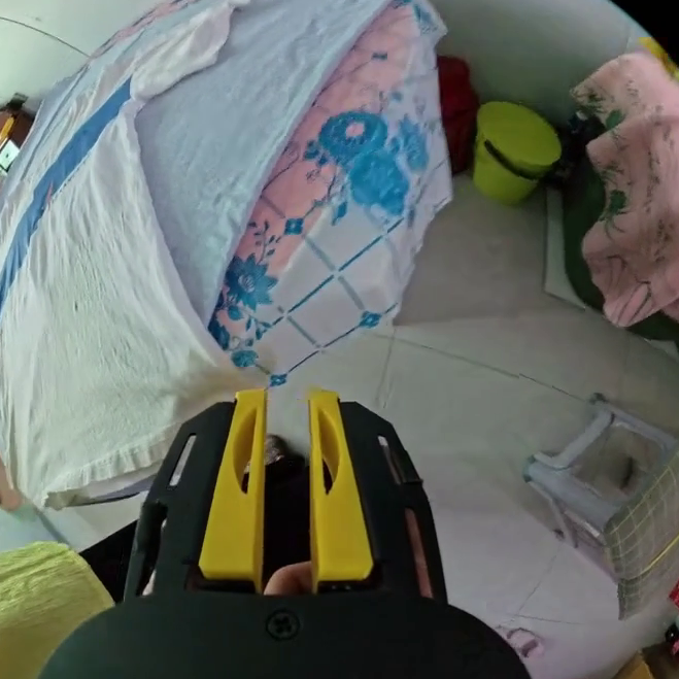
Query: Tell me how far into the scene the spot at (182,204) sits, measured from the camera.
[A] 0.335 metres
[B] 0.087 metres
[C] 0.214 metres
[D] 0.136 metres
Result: [C]
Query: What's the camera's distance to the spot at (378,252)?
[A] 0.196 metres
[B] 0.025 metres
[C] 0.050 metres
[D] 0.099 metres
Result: [A]
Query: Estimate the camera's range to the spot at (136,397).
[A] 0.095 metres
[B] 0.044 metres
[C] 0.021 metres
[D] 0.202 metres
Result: [D]
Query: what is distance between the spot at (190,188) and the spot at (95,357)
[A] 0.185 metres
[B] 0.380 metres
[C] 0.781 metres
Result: [A]
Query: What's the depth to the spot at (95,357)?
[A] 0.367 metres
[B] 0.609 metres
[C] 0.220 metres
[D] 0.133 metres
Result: [C]
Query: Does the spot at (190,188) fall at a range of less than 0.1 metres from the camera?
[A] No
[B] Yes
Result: [A]
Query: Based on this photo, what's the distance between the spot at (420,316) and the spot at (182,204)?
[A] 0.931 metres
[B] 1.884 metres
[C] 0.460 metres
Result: [A]
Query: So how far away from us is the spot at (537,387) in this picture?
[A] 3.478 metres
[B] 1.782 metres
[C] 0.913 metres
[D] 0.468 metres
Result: [C]
